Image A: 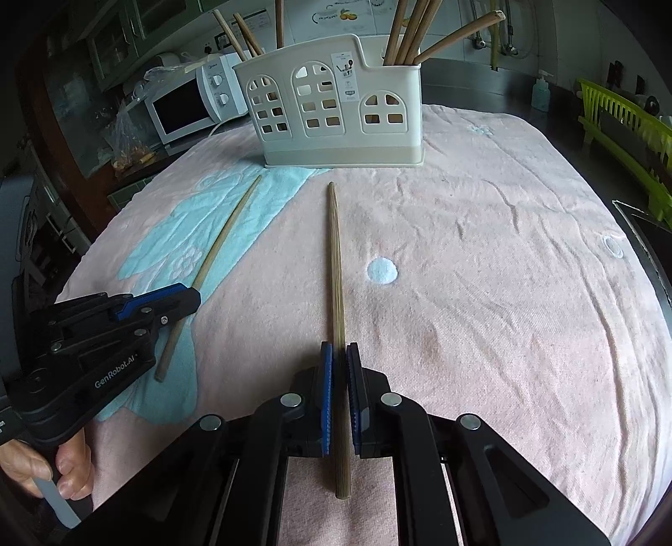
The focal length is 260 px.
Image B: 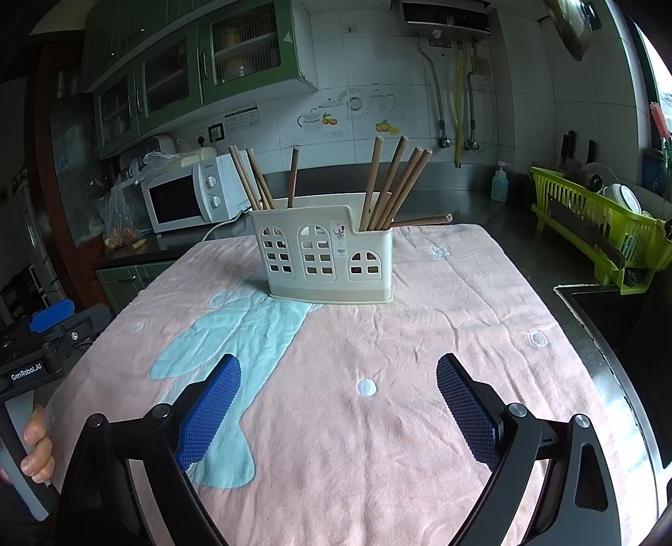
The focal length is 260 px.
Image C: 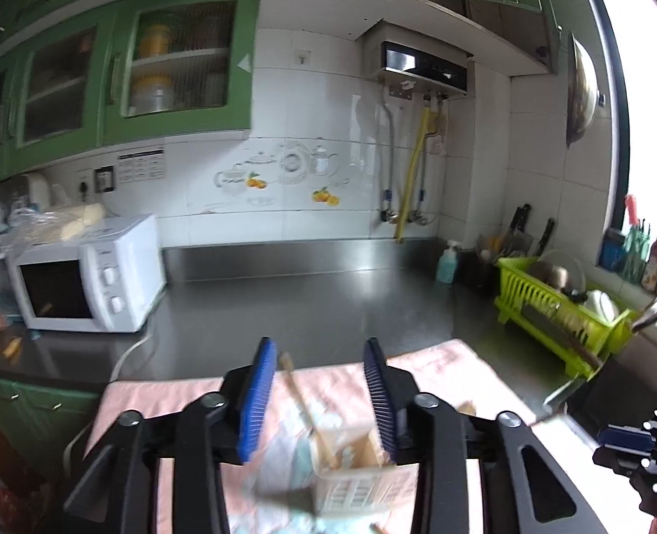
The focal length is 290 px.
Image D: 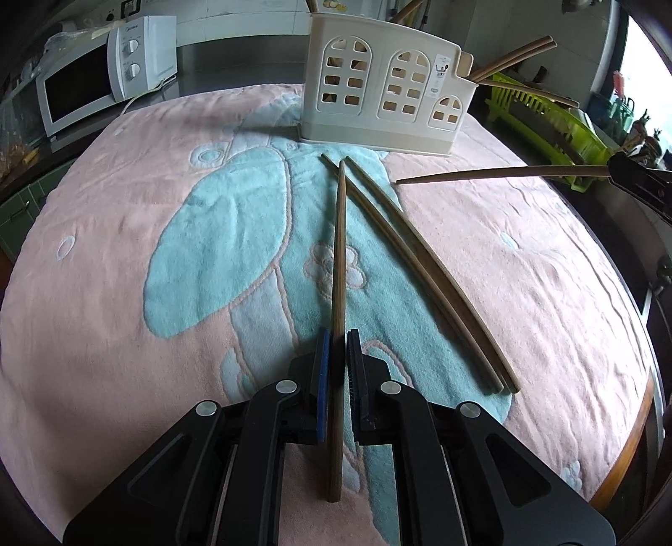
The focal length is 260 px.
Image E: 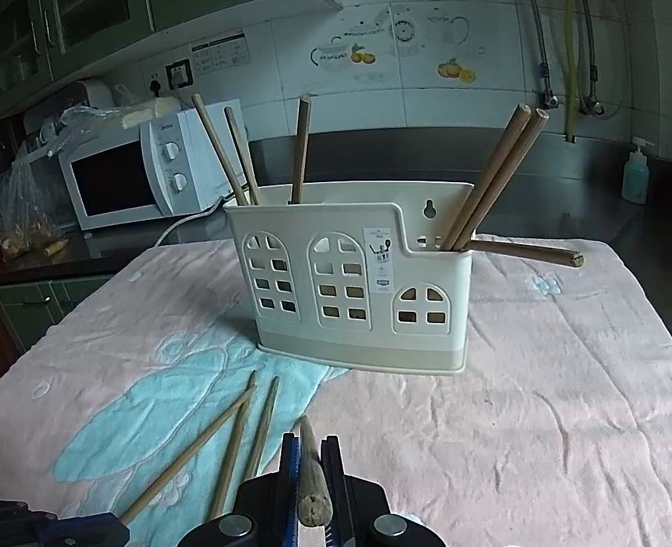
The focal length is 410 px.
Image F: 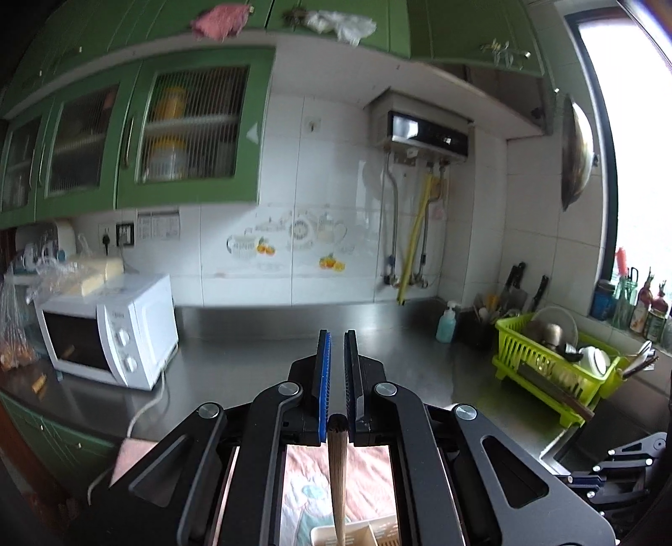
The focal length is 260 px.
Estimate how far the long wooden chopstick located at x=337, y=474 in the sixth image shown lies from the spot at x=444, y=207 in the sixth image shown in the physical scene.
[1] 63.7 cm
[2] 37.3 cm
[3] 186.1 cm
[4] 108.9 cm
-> [4] 108.9 cm
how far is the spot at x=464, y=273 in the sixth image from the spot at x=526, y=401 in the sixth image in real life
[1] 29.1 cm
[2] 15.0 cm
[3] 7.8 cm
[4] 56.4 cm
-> [4] 56.4 cm
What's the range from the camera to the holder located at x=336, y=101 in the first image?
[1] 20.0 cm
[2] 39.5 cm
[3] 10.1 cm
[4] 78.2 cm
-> [1] 20.0 cm
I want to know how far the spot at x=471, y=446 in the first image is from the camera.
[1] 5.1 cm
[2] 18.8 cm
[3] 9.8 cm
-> [1] 5.1 cm
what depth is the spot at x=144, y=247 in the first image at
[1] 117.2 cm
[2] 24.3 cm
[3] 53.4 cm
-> [2] 24.3 cm
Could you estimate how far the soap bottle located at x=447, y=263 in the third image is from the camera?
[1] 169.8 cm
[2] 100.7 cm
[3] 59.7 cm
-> [2] 100.7 cm
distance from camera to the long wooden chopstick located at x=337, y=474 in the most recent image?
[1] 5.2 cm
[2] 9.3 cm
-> [2] 9.3 cm
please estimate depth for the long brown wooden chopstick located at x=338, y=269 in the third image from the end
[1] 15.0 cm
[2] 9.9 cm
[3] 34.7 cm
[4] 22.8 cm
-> [1] 15.0 cm
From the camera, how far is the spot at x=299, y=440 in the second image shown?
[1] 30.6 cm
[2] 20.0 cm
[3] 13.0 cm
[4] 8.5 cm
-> [2] 20.0 cm
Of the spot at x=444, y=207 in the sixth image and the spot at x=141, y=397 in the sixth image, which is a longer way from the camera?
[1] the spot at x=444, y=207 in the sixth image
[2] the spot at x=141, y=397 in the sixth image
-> [1] the spot at x=444, y=207 in the sixth image
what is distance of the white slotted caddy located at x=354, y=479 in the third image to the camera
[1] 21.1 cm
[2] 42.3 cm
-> [1] 21.1 cm
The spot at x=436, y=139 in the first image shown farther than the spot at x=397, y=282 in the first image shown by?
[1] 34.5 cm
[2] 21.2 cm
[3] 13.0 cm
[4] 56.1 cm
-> [3] 13.0 cm
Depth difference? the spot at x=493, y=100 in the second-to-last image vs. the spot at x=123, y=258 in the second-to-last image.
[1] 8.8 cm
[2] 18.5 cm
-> [2] 18.5 cm
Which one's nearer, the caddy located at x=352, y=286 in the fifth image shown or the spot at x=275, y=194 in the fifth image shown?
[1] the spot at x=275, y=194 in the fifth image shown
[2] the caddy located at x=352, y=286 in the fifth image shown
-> [2] the caddy located at x=352, y=286 in the fifth image shown
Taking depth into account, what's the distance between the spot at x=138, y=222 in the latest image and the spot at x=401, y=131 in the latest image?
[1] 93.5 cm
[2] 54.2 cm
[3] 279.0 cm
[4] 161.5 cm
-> [1] 93.5 cm
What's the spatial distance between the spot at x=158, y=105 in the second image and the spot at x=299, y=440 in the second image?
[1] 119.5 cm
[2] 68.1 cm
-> [1] 119.5 cm
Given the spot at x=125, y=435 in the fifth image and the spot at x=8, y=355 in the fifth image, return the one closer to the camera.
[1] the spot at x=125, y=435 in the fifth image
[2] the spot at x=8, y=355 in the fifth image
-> [1] the spot at x=125, y=435 in the fifth image
